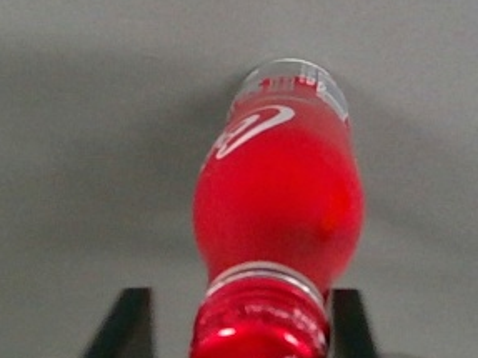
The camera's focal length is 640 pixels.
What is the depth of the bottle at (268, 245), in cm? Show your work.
Actual span ≈ 4.4 cm
Endpoints: (197, 243), (354, 248)
Span in pixels = √((354 − 197)² + (248 − 243)²) = 157 px
Depth = focal length × actual span / span in pixels = 640 × 4.4 / 157 = 17.9 cm
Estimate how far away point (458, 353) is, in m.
0.325
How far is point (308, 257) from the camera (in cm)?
15.8
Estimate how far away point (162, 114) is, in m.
0.298
